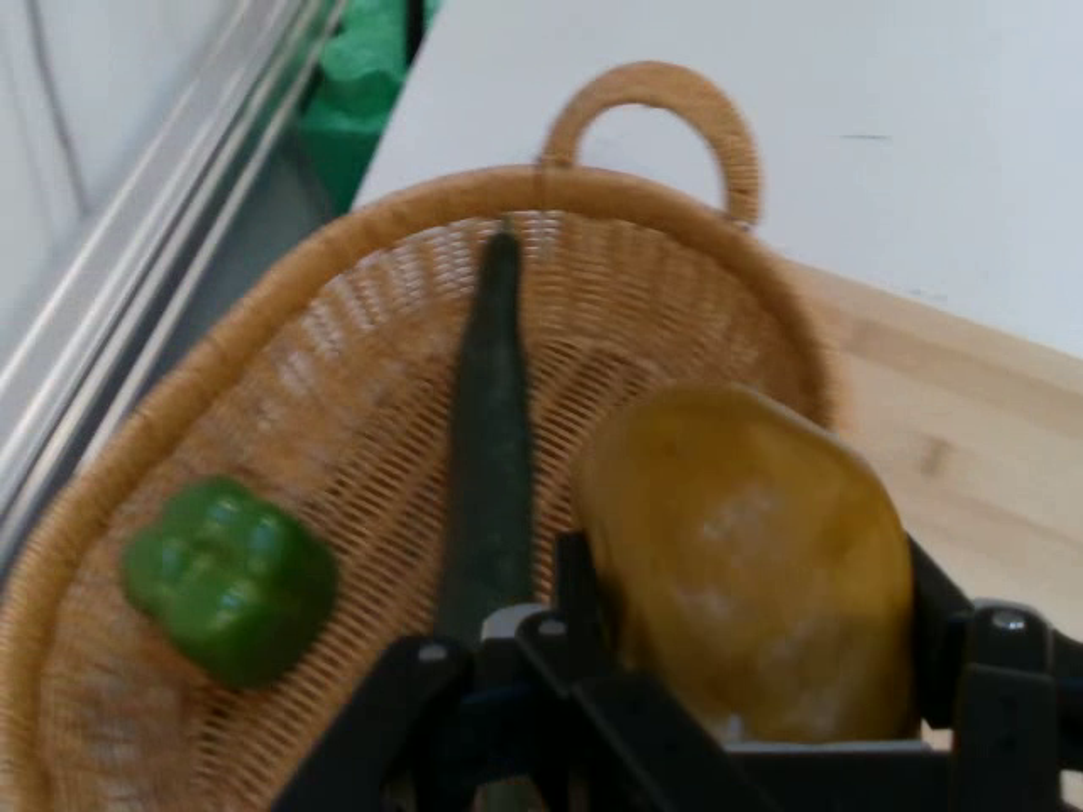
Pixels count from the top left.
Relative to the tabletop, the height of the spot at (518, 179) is 8 centimeters.
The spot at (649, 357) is 2 centimeters above the tabletop.
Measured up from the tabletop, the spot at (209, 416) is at 6 centimeters.
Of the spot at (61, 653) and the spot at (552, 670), the spot at (61, 653) is lower.
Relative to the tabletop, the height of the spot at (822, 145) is 0 centimeters.
